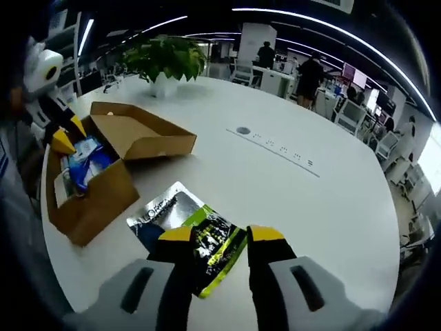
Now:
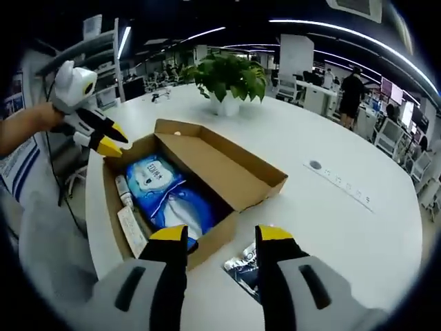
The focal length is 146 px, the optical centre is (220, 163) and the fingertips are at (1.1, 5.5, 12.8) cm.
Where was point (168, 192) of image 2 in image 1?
[89, 158]
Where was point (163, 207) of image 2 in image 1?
[86, 171]
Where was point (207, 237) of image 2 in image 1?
[97, 181]
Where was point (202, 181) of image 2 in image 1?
[109, 144]
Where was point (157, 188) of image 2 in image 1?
[84, 158]
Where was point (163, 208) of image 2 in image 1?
[86, 172]
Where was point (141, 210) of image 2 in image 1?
[72, 178]
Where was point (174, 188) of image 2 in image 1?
[93, 154]
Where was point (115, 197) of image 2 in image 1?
[56, 172]
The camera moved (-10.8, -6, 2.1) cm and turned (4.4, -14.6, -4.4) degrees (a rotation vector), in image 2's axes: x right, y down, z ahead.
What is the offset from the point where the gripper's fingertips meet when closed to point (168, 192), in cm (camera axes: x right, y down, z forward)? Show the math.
In image 1: (89, 158)
Lens distortion: too large to triangulate
Depth by eye ≈ 23.7 cm
Right of the camera ≈ -9.1 cm
Down from the camera ≈ 5.1 cm
Offset = (right, down, depth) - fingertips = (-9.1, 5.1, 23.7) - (1.1, 5.5, 12.8) = (-10.2, -0.4, 10.9) cm
Between the fingers? no
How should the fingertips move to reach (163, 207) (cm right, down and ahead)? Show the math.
In image 1: (86, 171)
Lens distortion: too large to triangulate
Depth by eye ≈ 22.2 cm
Right of the camera ≈ -9.6 cm
Down from the camera ≈ 7.4 cm
Offset = (right, down, depth) - fingertips = (-9.6, 7.4, 22.2) - (1.1, 5.5, 12.8) = (-10.7, 1.9, 9.4) cm
Between the fingers? no
